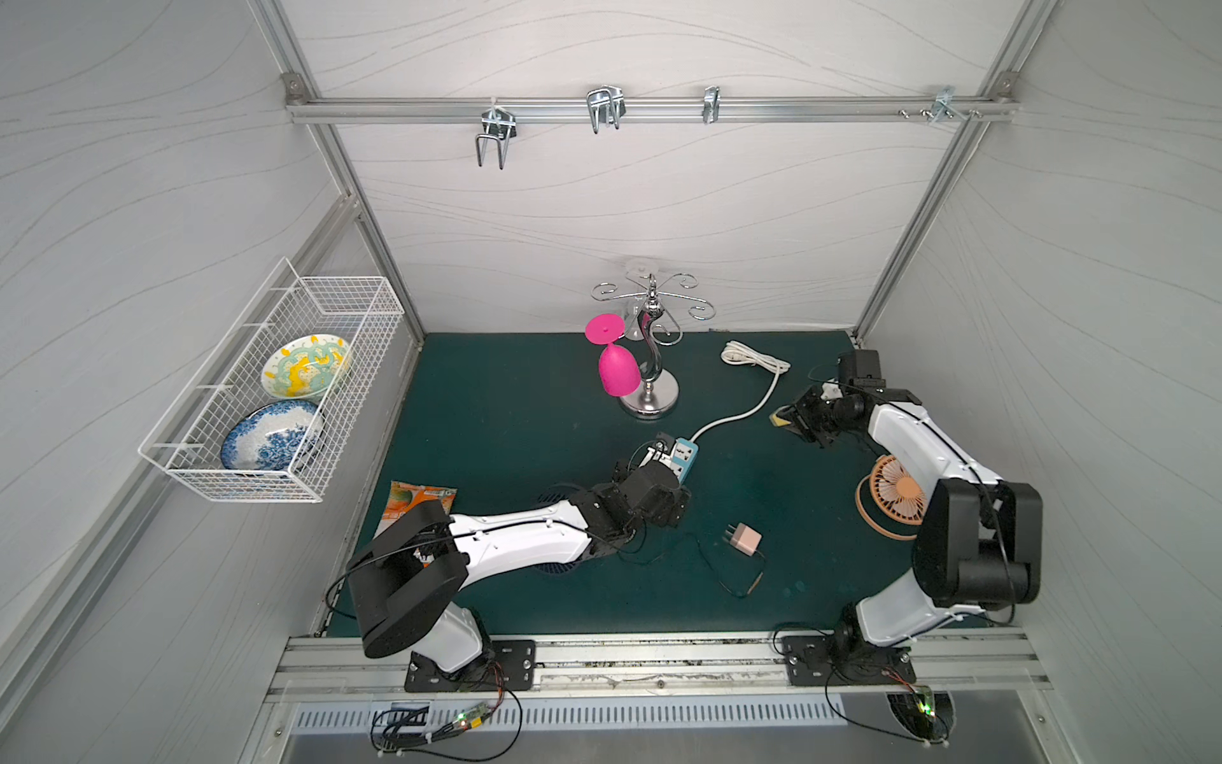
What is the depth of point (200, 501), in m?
0.589
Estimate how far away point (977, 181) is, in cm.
89.4
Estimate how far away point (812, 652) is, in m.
0.759
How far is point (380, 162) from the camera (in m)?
0.925
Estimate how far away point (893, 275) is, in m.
1.108
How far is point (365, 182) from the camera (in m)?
0.943
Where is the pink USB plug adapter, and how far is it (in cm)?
(743, 536), 86.5 cm
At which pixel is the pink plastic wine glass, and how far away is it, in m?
(618, 372), 0.933 m
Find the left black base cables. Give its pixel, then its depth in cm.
(386, 740), 67.8 cm
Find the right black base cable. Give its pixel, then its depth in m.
(830, 703), 0.690 m
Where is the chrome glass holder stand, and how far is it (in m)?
(651, 323), 0.935 m
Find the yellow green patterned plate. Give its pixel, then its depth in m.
(300, 367), 0.714 m
